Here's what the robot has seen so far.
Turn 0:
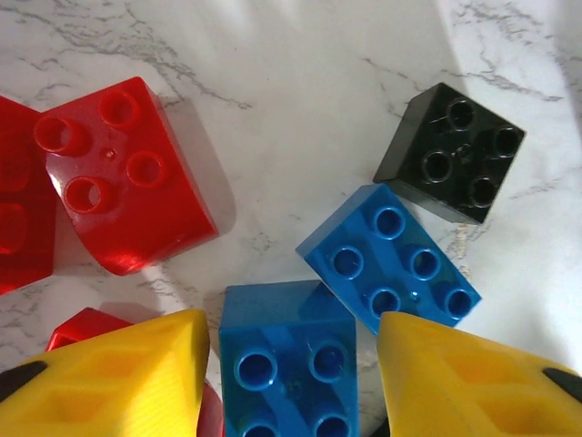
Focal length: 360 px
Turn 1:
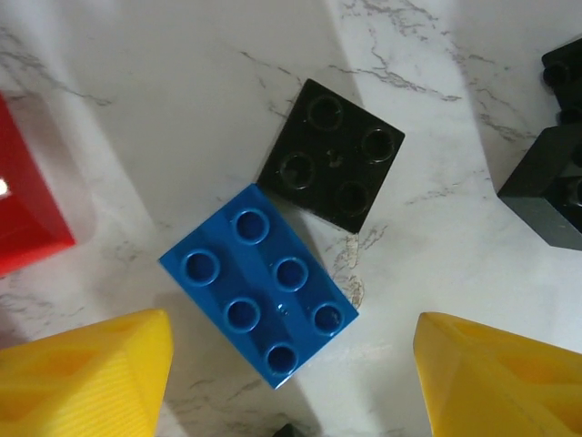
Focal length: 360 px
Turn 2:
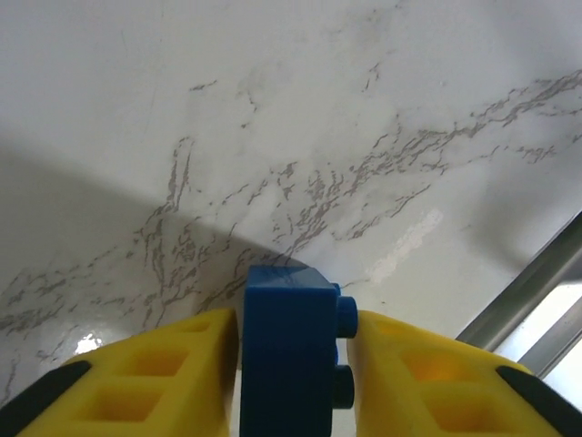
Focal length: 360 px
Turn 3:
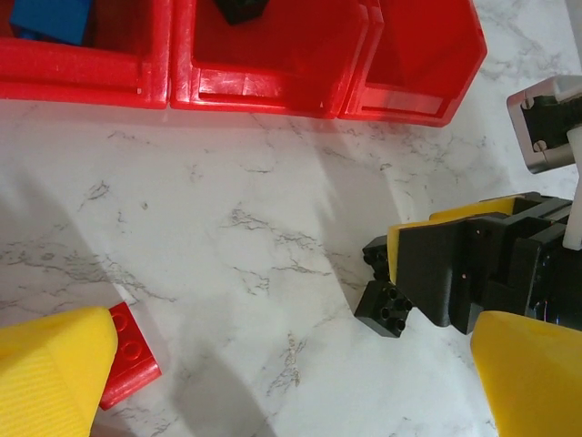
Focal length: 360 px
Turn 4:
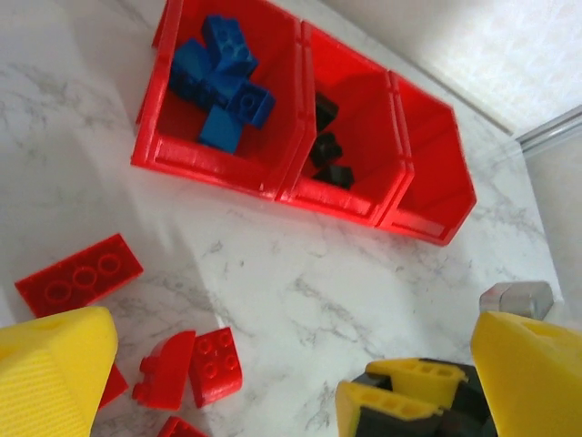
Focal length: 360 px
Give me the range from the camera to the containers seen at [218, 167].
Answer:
0.284m from the camera.
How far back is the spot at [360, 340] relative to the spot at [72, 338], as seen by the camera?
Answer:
Depth difference is 0.269m.
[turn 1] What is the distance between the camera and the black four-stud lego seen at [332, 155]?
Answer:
The black four-stud lego seen at [332, 155] sits about 0.095m away.
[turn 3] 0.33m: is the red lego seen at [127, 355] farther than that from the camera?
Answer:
no
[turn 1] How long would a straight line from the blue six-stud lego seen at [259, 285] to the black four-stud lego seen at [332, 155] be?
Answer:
Close to 0.039m.
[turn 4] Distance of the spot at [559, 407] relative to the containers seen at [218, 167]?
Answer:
It comes to 0.254m.
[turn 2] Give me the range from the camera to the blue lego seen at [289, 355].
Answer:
Estimated at 0.074m.
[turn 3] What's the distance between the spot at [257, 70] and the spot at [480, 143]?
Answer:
Around 0.281m, point to point.
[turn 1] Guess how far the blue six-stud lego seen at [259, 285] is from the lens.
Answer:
Close to 0.093m.
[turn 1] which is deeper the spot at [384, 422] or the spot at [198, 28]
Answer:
It's the spot at [384, 422].
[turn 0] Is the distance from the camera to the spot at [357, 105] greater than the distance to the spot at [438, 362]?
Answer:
yes
